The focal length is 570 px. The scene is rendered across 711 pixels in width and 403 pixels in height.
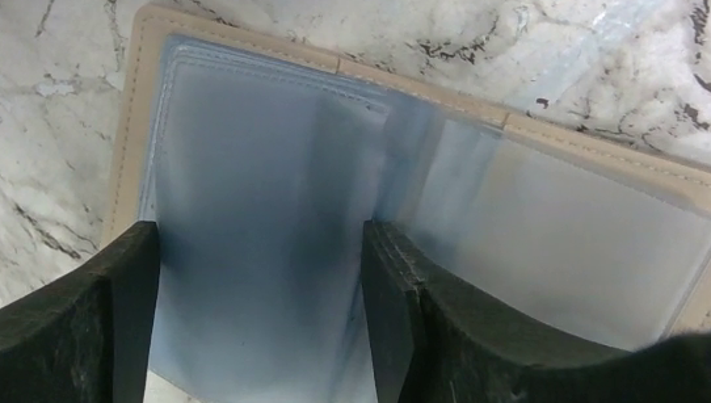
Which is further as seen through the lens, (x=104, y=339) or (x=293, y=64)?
(x=293, y=64)

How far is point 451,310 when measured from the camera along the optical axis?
89 millimetres

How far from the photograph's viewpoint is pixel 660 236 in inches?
5.48

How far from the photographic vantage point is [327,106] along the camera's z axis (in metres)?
0.140

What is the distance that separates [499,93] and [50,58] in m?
0.133

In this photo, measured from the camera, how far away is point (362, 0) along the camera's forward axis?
0.457ft

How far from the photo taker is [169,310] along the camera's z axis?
0.156 m

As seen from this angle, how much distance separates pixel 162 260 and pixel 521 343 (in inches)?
4.16

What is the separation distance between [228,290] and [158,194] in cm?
3.3

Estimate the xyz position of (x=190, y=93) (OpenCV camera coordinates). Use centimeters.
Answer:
(-4.2, -2.7, 14.0)

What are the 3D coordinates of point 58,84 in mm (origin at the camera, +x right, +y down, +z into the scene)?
(-94, -37, 168)

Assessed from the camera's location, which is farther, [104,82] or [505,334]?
[104,82]

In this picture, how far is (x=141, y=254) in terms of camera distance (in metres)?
0.118

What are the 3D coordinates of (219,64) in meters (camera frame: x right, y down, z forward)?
(-0.034, -0.035, 0.139)

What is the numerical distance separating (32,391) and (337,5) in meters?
0.110

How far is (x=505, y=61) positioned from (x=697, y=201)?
52mm

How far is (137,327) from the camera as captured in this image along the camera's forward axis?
0.115 meters

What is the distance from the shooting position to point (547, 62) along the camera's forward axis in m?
0.135

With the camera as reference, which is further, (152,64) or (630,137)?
(152,64)

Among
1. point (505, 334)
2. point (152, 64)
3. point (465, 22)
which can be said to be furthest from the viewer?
point (152, 64)

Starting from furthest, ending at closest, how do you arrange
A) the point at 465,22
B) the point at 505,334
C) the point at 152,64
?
the point at 152,64
the point at 465,22
the point at 505,334

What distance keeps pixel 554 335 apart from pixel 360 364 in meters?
0.094

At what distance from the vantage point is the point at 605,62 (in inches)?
5.20
